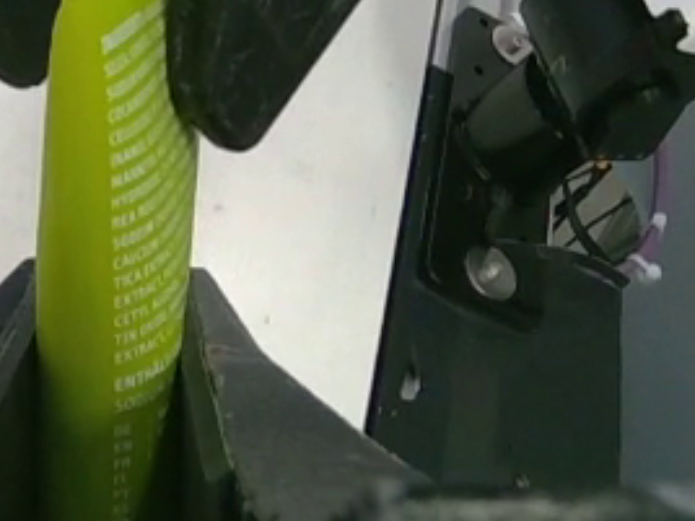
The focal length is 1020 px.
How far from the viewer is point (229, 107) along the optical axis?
4.11 inches

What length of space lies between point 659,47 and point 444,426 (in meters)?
0.192

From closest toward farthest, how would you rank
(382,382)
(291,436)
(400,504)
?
1. (400,504)
2. (291,436)
3. (382,382)

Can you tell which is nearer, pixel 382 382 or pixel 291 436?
pixel 291 436

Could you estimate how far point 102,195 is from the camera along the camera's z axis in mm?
96

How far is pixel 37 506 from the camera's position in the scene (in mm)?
104

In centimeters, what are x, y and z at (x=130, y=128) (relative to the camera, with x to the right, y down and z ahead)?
(-2.1, -1.3, 9.6)

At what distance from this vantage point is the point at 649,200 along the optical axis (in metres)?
0.647

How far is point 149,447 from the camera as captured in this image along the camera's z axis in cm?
10.7

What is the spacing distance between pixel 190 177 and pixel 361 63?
0.476m

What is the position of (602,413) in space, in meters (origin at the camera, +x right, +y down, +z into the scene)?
(0.124, 0.075, 0.551)

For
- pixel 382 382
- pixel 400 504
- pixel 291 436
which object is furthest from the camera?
pixel 382 382

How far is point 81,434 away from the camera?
104 mm

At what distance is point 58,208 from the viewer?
3.78 inches

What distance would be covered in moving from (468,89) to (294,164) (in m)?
0.126

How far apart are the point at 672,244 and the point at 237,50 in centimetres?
57.7

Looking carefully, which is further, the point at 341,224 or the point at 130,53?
the point at 341,224

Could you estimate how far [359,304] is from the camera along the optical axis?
1.638 ft

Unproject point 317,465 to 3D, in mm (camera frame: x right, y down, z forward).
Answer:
(-3, 15, 80)

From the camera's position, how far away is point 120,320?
0.330ft

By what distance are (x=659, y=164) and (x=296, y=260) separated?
0.277 m

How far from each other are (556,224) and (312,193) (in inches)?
5.53

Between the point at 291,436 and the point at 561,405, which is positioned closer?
the point at 291,436
